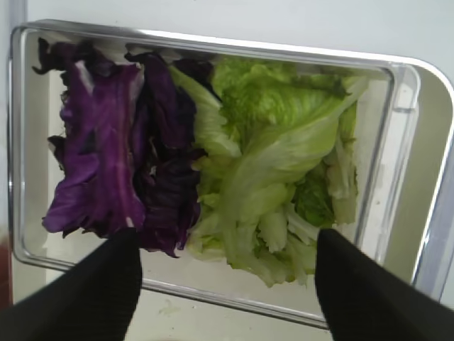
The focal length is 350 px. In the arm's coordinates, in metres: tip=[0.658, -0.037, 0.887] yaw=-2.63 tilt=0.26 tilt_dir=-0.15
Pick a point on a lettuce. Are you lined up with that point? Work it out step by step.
Lettuce: at (273, 167)
Spot straight below the gripper: (252, 198)
Offset right in the picture ≈ 0.010 m
Offset up in the picture ≈ 0.017 m
Picture right, in the arm's axes = (cos(yaw), sin(yaw)) = (cos(-2.63), sin(-2.63)) = (-0.872, -0.490)
Picture up, in the arm's axes = (-sin(yaw), cos(yaw)) = (0.490, -0.872)
Move = offset right × picture right + offset up × picture up = 0.010 × (-0.872, -0.490) + 0.017 × (0.490, -0.872) = (0.000, -0.020) m
New position = tip + move = (0.658, -0.037) + (0.000, -0.020) = (0.658, -0.057) m
Distance to move = √(0.000² + (-0.020)²) = 0.02000 m
Lined up (within 0.02 m)? 0.02000 ≥ 0.02, so no
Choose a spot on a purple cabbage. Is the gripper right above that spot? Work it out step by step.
Purple cabbage: at (114, 152)
Spot straight below the gripper: (252, 198)
Offset right in the picture ≈ -0.080 m
Offset up in the picture ≈ 0.019 m
Picture right, in the arm's axes = (cos(yaw), sin(yaw)) = (cos(-2.63), sin(-2.63)) = (-0.872, -0.490)
Picture up, in the arm's axes = (-sin(yaw), cos(yaw)) = (0.490, -0.872)
Move = offset right × picture right + offset up × picture up = -0.080 × (-0.872, -0.490) + 0.019 × (0.490, -0.872) = (0.079, 0.023) m
New position = tip + move = (0.658, -0.037) + (0.079, 0.023) = (0.737, -0.014) m
Distance to move = √(0.079² + 0.023²) = 0.082 m
Lined up (within 0.02 m)? 0.082 ≥ 0.02, so no
